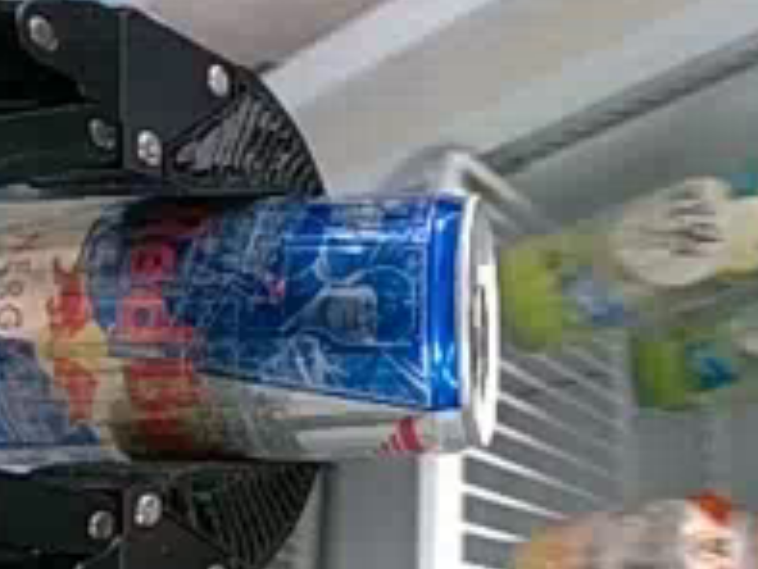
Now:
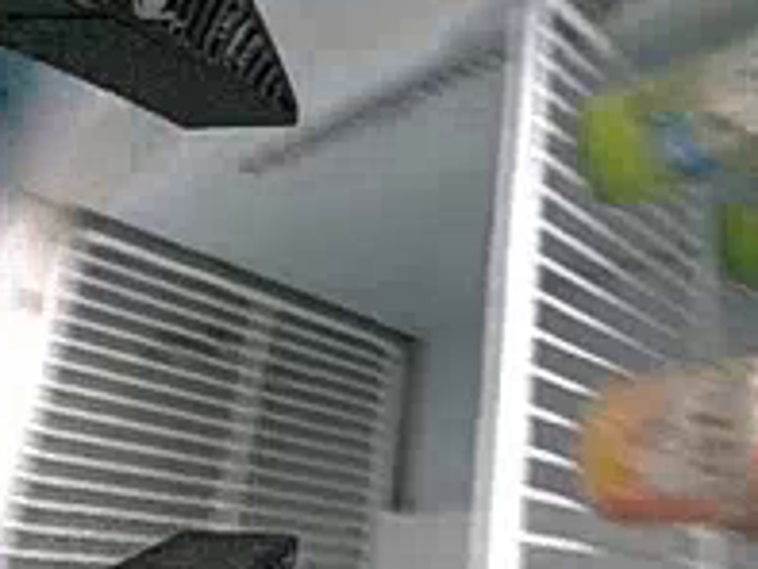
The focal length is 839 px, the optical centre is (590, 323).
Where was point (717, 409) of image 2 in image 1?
[645, 557]
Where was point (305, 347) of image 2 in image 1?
hidden
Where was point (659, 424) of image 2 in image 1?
out of view
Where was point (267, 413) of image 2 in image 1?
hidden
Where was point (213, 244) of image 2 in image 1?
hidden
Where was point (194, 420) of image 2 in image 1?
out of view
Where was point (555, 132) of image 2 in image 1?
hidden
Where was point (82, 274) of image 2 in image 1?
out of view
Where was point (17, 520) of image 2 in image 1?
out of view
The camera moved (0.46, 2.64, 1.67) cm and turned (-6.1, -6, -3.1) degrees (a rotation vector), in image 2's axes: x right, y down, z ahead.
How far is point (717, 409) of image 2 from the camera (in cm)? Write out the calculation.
Same point in image 1: (645, 557)
Lens distortion: small
Without the rotation = (645, 557) rotated by (6.1, 6, 3.1) degrees = (722, 470)
Shift in y = 470 - 409 = 61 px
Pixels from centre = 470 - 323 = 147 px
Depth = (focal length * move down - pixels from centre * move ahead) / shift = (839 * 2.64 - 147 * 1.67) / 61 = (2214.96 - 245.49) / 61 = 1969.47 / 61 = 32.3 cm
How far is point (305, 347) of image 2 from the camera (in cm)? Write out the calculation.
Same point in image 1: hidden, so can't triangulate
Depth: about 82.1 cm
